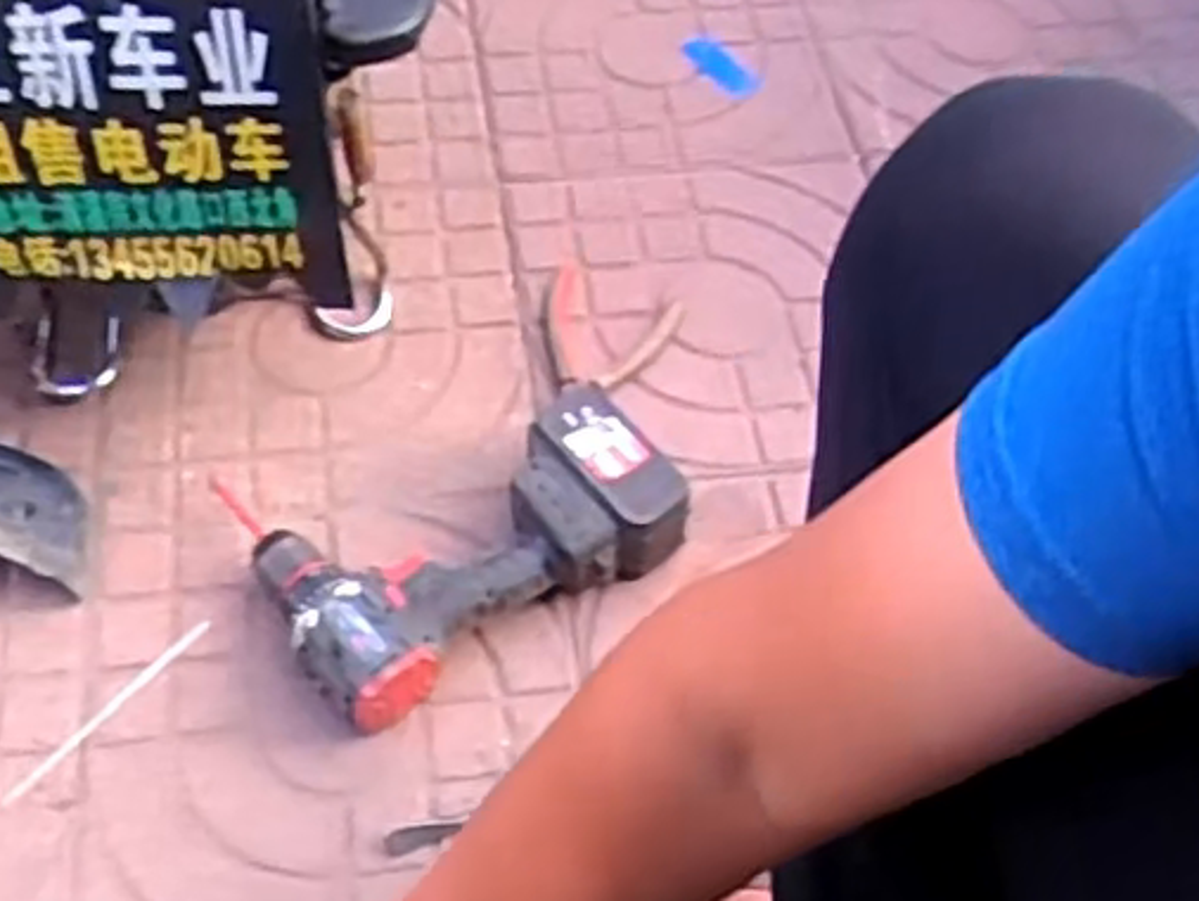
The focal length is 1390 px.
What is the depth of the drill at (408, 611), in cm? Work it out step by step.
Opposite edges: (296, 659), (677, 467)
Physical span ≈ 26.9 cm
Span in the image = √((677 - 296)² + (659 - 467)²) = 427 px
Distance = focal length · physical span / span in the image = 1390 · 26.9 / 427 = 87.6 cm
